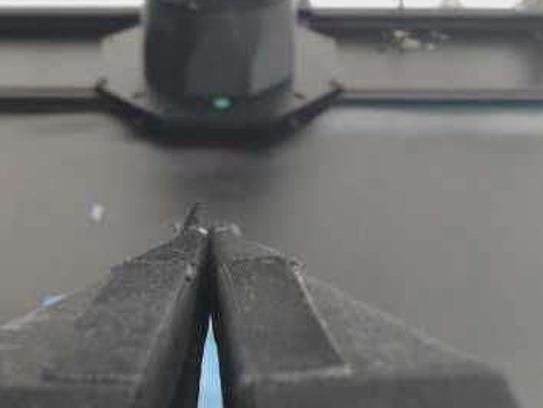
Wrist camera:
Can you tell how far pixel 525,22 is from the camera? Estimated at 97.1 cm.
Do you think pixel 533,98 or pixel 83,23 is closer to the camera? Pixel 533,98.
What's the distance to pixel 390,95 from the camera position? Estimated at 81.1 cm.
